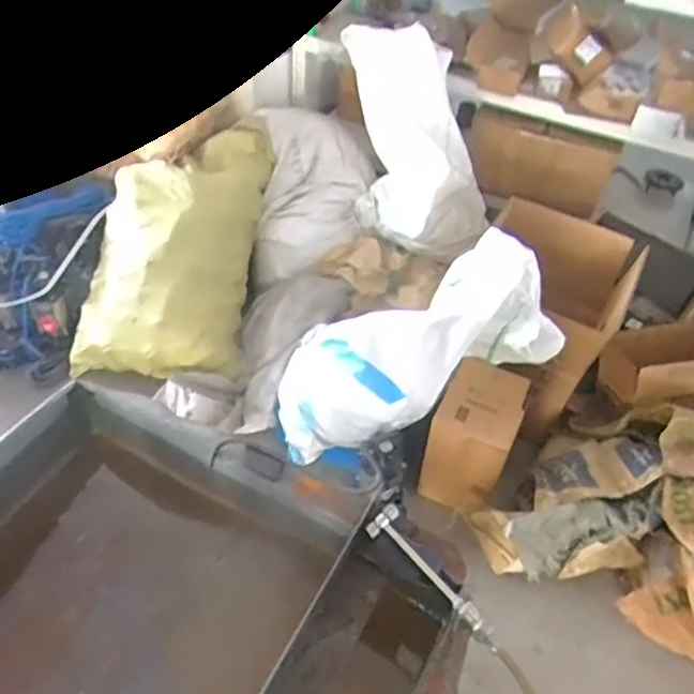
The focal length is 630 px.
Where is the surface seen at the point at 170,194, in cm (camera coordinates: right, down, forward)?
(-47.2, -40.9, 169.3)

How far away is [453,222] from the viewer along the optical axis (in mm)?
1726

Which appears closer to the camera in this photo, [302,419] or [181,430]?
[181,430]

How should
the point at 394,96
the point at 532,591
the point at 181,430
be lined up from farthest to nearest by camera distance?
the point at 394,96 > the point at 532,591 > the point at 181,430

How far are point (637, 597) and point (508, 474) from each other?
429 mm

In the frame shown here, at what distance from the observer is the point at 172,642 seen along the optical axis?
753mm

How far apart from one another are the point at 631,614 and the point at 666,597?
0.088 meters

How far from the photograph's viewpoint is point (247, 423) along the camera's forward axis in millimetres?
1665

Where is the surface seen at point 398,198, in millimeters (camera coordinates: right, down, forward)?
(141, -404, 1720)

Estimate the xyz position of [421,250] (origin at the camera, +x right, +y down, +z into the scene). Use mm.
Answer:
(205, -268, 1745)

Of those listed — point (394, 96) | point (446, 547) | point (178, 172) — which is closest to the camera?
point (446, 547)

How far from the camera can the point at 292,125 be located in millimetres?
1920

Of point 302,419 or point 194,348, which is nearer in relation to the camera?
point 302,419

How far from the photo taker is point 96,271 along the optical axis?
1.688 metres

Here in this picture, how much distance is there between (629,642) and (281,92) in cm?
188.4

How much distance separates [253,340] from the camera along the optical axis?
1.737 metres

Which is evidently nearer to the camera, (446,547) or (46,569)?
(446,547)

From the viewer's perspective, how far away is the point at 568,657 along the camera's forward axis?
4.282 ft

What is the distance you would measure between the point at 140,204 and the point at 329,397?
74.8cm

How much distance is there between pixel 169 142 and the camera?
1817mm

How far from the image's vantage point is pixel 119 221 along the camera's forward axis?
1.689 m

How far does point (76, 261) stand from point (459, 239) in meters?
1.044

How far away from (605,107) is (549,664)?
4.558 ft
